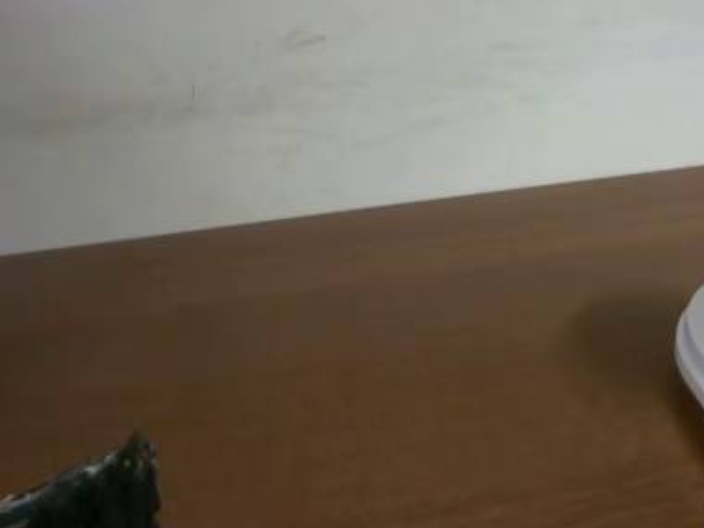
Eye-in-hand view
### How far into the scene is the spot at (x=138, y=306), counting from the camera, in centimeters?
I'd say 52.6 cm.

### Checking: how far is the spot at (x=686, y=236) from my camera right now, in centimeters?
It's roughly 47.5 cm from the lens.

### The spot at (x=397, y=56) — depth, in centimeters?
The depth is 56.0 cm.

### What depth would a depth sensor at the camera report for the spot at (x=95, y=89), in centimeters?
It's roughly 58.8 cm from the lens.

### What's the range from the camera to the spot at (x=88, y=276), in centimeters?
Approximately 59.1 cm.

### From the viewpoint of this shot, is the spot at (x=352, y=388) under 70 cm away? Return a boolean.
True

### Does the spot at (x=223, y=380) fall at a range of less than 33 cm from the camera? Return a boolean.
False

